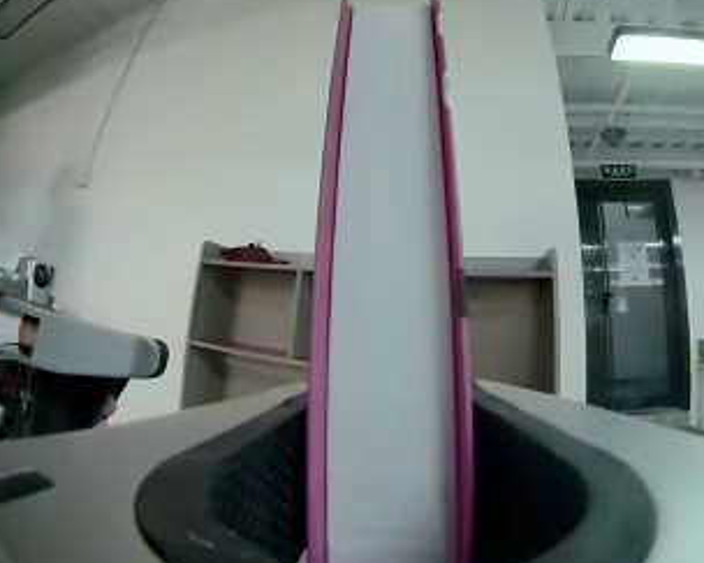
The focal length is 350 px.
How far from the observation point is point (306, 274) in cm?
84.4

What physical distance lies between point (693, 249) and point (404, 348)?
4.37m

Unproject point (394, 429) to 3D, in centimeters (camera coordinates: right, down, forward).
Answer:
(0.9, 3.2, 7.5)

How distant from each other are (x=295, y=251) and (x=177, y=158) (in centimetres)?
67.3

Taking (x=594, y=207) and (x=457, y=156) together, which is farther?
(x=594, y=207)

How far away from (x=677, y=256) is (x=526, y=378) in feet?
11.83

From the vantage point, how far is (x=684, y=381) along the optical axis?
8.739 feet

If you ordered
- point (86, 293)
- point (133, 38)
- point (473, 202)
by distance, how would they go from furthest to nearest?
point (133, 38) → point (86, 293) → point (473, 202)

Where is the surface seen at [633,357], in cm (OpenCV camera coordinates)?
(275.4, 89.3, 290.7)

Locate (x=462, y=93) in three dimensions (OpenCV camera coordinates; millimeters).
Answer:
(320, -546, 895)

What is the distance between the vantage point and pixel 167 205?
1205 millimetres

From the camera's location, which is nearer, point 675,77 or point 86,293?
point 86,293

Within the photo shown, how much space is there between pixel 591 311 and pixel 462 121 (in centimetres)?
317.6

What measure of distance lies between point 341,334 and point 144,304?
4.305ft

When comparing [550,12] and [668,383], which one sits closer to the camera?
[550,12]

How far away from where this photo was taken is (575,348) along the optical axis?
2.377ft

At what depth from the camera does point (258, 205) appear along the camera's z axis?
1.07 metres

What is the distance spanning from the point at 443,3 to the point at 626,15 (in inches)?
56.45

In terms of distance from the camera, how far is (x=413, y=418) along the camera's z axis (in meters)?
0.07

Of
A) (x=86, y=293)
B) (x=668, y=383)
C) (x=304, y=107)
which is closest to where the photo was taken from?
(x=304, y=107)

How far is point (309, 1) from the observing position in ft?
3.81

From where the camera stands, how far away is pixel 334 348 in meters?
0.08

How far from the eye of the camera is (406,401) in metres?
0.08
